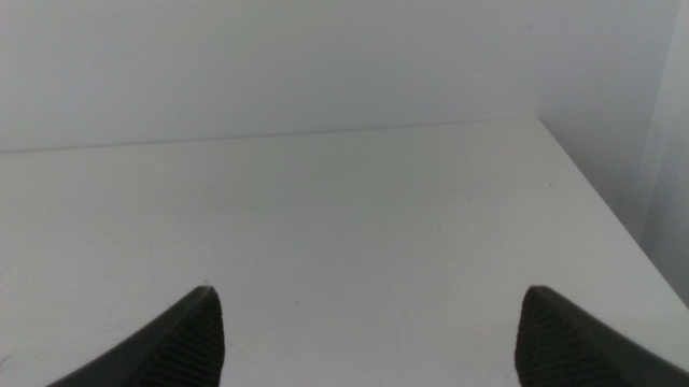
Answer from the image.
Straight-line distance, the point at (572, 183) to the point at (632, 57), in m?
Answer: 0.213 metres
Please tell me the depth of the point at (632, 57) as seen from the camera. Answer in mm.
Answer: 585 millimetres
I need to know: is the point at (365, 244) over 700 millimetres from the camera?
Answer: No
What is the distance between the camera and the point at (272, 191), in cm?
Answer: 51.3 centimetres
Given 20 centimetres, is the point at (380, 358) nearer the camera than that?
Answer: No
